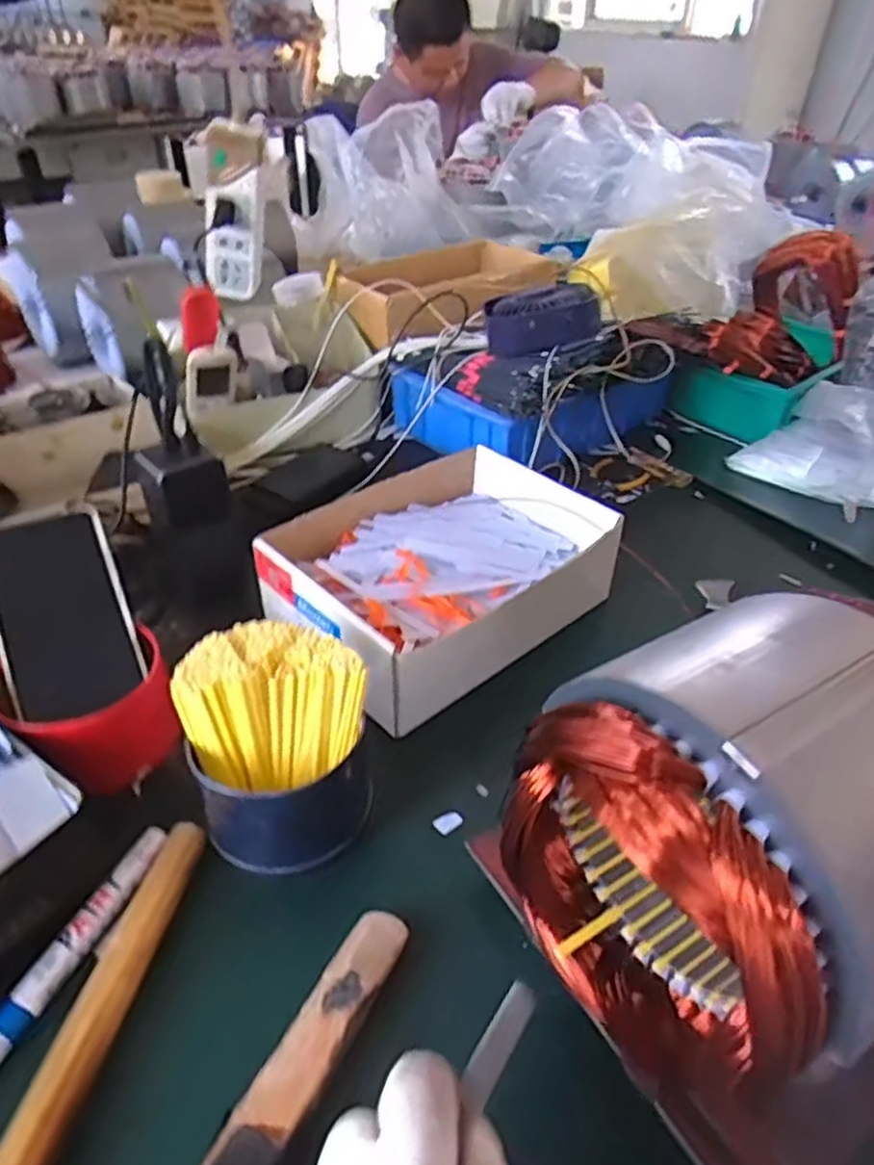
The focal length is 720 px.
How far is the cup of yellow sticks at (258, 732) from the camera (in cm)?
41.3
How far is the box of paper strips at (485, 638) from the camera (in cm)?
57.6
